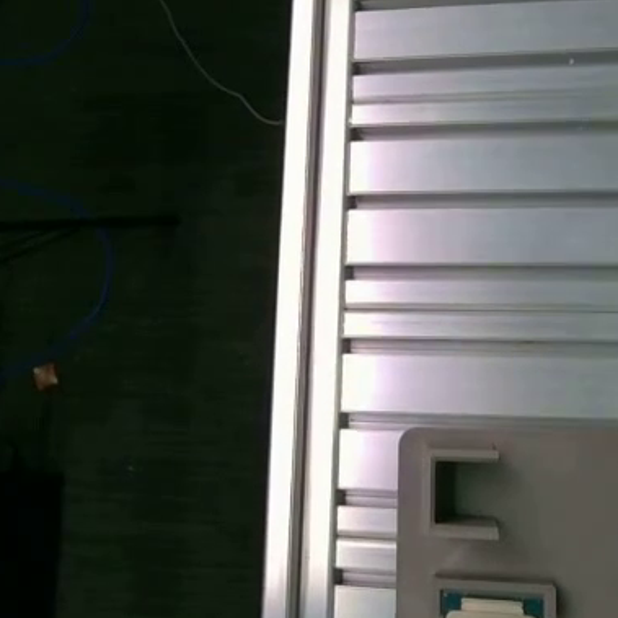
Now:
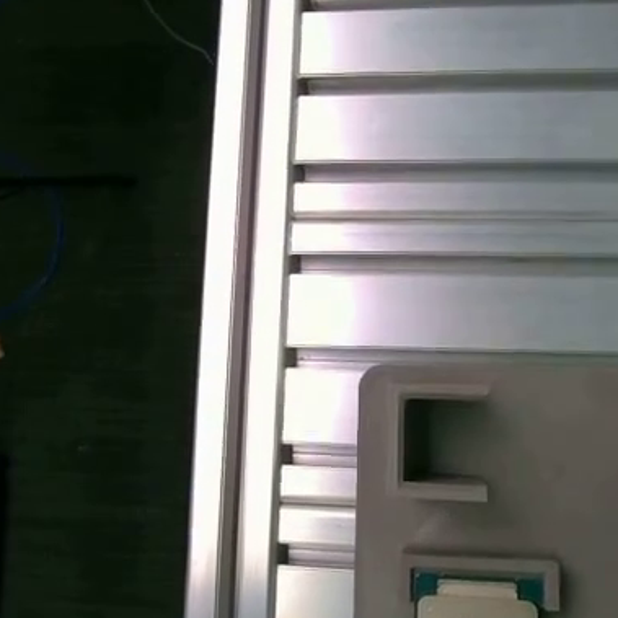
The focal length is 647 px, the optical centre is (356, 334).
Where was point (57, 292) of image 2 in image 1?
[108, 323]
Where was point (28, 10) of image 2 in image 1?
[81, 62]
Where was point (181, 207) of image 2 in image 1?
[222, 244]
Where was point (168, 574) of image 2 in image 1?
[210, 588]
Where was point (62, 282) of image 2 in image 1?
[112, 314]
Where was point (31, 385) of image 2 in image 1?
[84, 410]
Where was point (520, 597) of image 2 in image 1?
[526, 613]
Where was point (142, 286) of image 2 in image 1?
[186, 317]
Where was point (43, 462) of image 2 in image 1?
[94, 481]
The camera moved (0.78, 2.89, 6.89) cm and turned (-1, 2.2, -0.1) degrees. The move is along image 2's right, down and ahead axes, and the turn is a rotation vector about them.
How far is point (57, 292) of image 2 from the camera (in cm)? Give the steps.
Match in image 1: (108, 323)
Lens distortion: small
Without the rotation = (108, 323) rotated by (1, -2.2, 0.1) degrees = (79, 311)
Disparity in x = 79 - 57 = 22 px
Pixels from centre = 79 - 356 = -277 px
Depth = (focal length * move right - pixels from centre * move ahead) / disparity = (647 * 0.78 - (-277) * 6.89) / 22 = (504.66 - (-1908.53)) / 22 = 2413.19 / 22 = 109.7 cm
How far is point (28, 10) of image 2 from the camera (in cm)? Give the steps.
Match in image 1: (81, 62)
Lens distortion: small
Without the rotation = (81, 62) rotated by (1, -2.2, 0.1) degrees = (49, 43)
Disparity in y = 43 - 10 = 33 px
Pixels from centre = 43 - 334 = -291 px
Depth = (focal length * move down - pixels from centre * move ahead) / disparity = (647 * 2.89 - (-291) * 6.89) / 33 = (1869.83 - (-2004.99)) / 33 = 3874.82 / 33 = 117.4 cm
